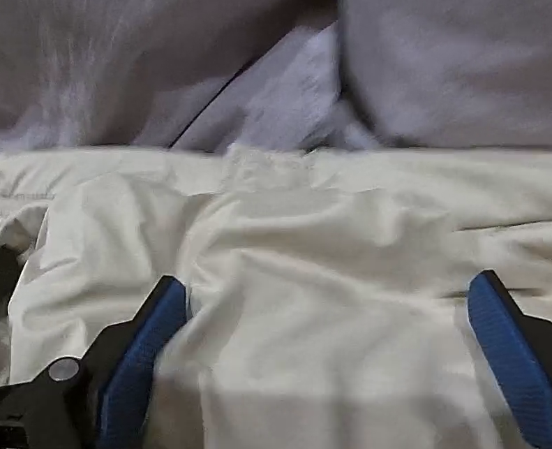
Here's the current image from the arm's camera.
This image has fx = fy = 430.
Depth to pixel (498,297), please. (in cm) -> 9.5
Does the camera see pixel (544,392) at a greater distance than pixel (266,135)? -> no
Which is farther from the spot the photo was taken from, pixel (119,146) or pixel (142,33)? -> pixel (119,146)
